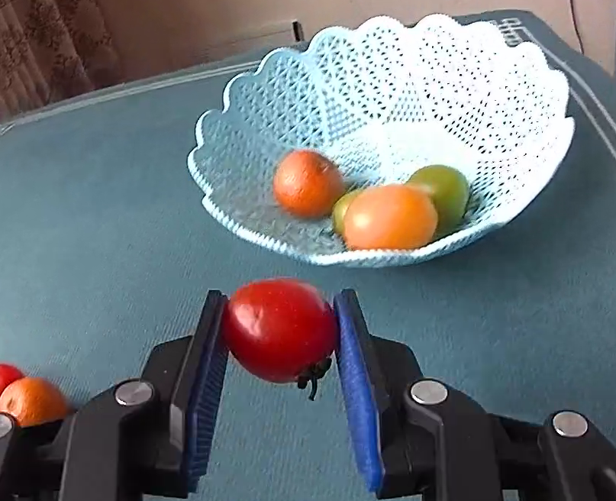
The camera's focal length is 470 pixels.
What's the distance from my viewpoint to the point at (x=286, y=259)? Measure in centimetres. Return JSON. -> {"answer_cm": 27}
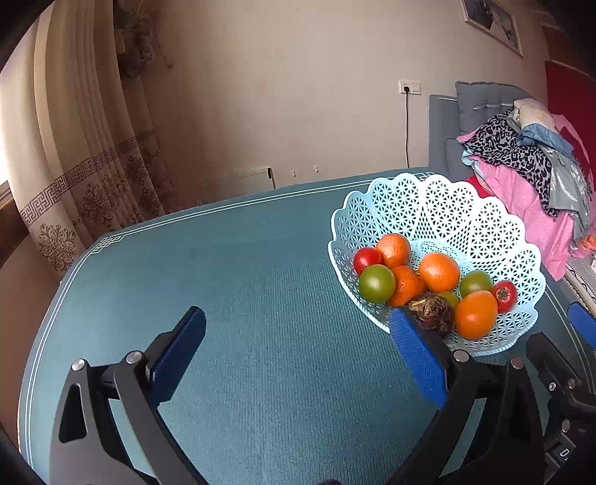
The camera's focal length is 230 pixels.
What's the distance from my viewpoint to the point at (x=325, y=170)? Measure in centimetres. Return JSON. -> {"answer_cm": 136}
